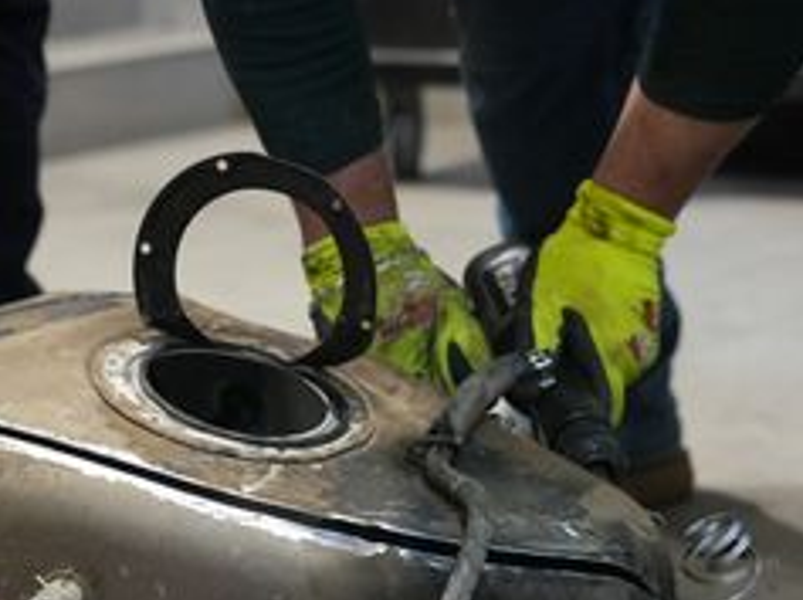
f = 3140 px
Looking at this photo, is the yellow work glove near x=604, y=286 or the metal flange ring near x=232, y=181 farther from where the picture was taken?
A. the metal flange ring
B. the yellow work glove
B
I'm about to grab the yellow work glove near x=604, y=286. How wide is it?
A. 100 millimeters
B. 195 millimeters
A
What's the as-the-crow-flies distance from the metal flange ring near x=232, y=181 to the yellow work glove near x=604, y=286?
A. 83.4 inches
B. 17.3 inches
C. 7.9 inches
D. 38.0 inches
B
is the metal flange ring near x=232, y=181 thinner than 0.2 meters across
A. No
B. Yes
B
